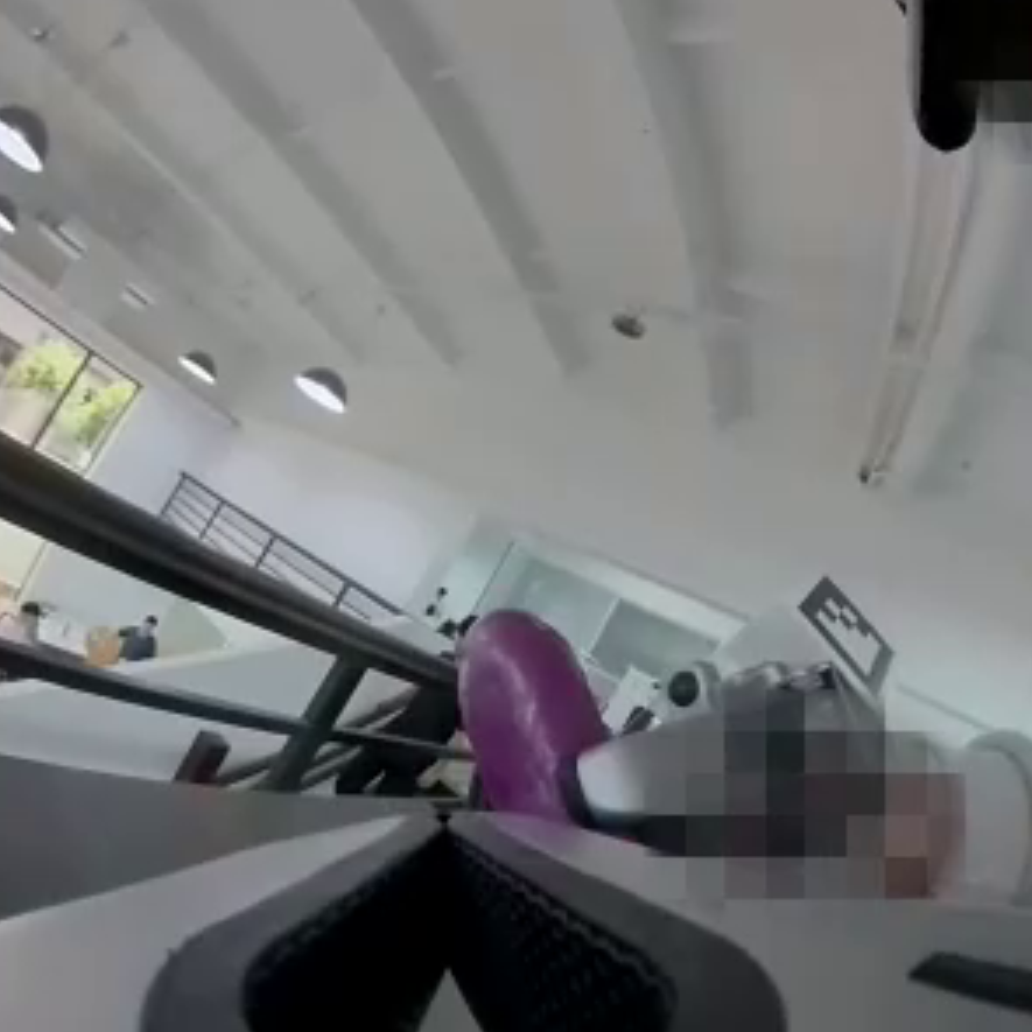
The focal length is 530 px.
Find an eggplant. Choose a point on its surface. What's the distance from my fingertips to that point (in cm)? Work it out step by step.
Where the fingertips would meet: pixel (482, 798), depth ≈ 11.0 cm
Eggplant: pixel (522, 708), depth ≈ 18.3 cm
Forward = object depth - fingertip depth = 18.3 - 11.0 = 7.3 cm
Right of the fingertips ≈ 2.0 cm
Down from the fingertips ≈ 0.1 cm
Total distance = √(forward² + right² + down²) = √(7.3² + 2.0² + 0.1²) = 7.6 cm
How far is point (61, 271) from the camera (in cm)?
503.5
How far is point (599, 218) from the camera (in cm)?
289.9
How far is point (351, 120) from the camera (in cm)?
301.7
